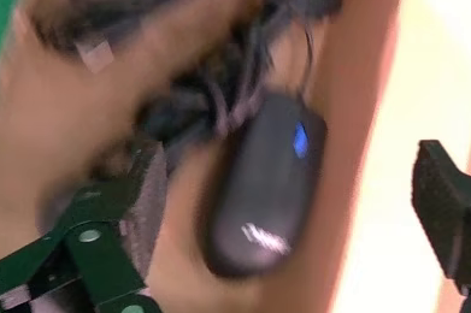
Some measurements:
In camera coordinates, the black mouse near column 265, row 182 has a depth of 0.292 meters.
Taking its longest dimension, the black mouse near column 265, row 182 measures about 0.109 meters.
